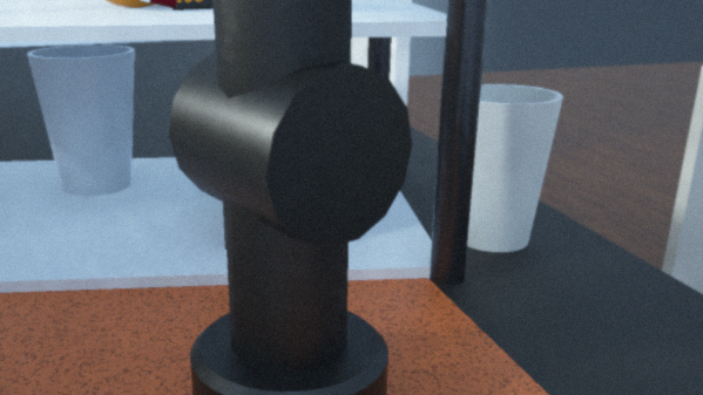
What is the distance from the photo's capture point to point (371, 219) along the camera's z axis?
26.9cm

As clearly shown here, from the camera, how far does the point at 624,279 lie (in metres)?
0.46

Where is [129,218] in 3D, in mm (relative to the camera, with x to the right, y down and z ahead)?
(-163, 15, 521)

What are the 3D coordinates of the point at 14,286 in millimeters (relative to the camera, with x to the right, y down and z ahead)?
(-202, 53, 418)

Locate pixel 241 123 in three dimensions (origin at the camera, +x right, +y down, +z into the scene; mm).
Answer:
(-37, -25, 244)

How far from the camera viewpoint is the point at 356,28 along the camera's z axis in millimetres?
398

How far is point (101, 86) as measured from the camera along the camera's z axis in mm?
538

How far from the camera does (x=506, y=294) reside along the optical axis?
1.425ft

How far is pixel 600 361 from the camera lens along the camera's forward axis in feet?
1.20

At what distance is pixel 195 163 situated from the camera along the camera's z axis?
0.27m

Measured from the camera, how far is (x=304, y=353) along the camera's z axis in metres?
0.28

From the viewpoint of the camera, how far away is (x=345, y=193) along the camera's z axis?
25.7cm
